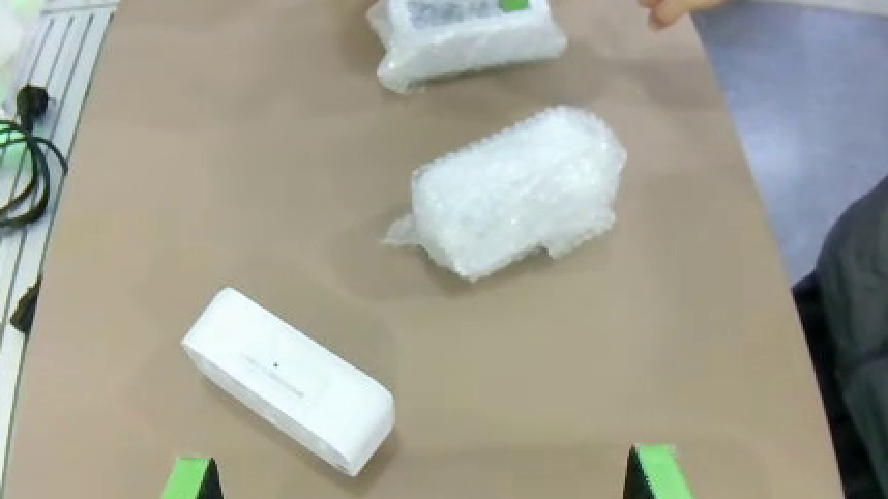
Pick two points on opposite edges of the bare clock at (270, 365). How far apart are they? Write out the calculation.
Physical size ~ 13.9 cm
Edge pixels: (199, 315), (382, 443)
Size in pixels = sqrt((382 - 199)**2 + (443 - 315)**2) = 223 px
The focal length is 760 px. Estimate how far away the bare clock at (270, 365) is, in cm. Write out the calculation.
Distance = focal length * physical size / size in pixels = 760 * 13.9 / 223 = 47.4 cm
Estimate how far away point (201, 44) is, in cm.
69.3
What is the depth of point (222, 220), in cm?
58.5
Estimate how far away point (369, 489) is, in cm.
47.6
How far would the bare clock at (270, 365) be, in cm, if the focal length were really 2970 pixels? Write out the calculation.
Distance = focal length * physical size / size in pixels = 2970 * 13.9 / 223 = 185.1 cm
